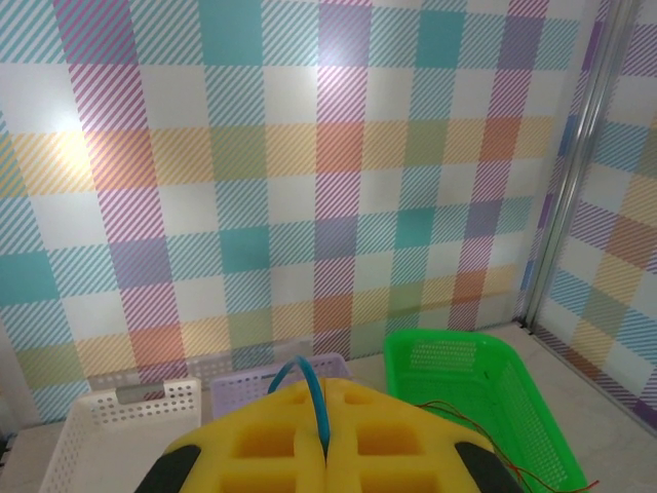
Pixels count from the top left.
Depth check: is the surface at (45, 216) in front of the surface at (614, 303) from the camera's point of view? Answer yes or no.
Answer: Yes
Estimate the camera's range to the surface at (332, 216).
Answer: About 75.8 cm
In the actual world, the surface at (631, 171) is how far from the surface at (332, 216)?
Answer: About 60.8 cm
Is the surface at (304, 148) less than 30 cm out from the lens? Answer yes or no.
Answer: No
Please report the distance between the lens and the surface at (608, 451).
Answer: About 71.0 cm
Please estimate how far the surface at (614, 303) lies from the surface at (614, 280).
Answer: About 5.0 cm
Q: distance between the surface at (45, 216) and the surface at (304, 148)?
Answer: About 41.0 cm
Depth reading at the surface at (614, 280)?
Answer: About 86.0 cm
